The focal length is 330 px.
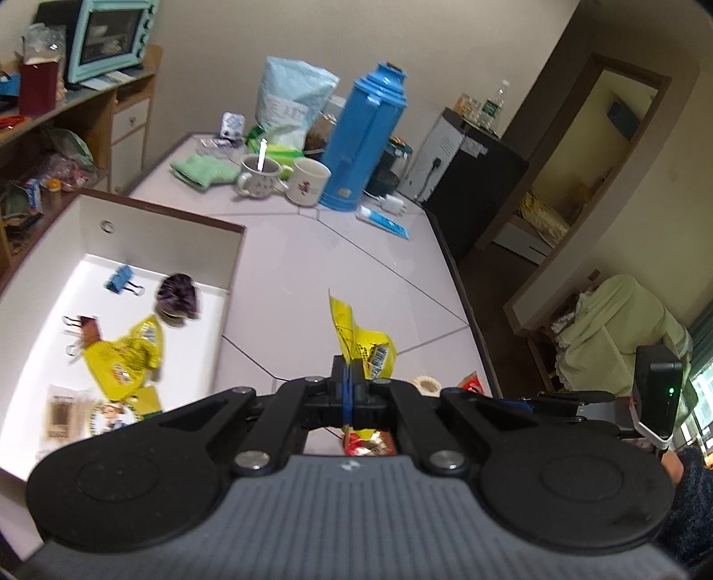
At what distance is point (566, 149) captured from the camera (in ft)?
11.118

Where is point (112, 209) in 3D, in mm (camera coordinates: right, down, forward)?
(-308, -95, 341)

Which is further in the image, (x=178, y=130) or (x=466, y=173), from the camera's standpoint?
(x=178, y=130)

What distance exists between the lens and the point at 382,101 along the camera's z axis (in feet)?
1.924

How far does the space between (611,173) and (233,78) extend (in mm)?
2245

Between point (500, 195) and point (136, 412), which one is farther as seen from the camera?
point (500, 195)

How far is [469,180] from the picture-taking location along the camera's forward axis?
108.3 cm

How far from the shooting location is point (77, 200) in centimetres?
31.0

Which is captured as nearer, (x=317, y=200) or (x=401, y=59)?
(x=317, y=200)

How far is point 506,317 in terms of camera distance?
7.549 ft

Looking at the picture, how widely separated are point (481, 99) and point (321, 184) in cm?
93.3

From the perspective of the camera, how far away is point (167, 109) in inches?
44.44

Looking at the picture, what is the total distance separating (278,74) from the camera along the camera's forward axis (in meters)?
0.703

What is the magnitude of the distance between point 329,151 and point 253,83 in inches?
28.29

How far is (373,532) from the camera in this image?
41 mm

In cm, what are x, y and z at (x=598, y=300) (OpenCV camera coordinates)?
(156.1, 10.4, 165.4)

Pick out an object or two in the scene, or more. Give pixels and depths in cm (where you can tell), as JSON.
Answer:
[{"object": "dark scrunchie", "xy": [178, 297], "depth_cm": 37.8}, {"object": "blue clip", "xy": [123, 280], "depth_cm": 37.4}, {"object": "yellow packet", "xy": [363, 344]}, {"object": "brown clip", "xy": [87, 333], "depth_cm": 28.6}]

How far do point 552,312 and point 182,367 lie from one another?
2.365 meters
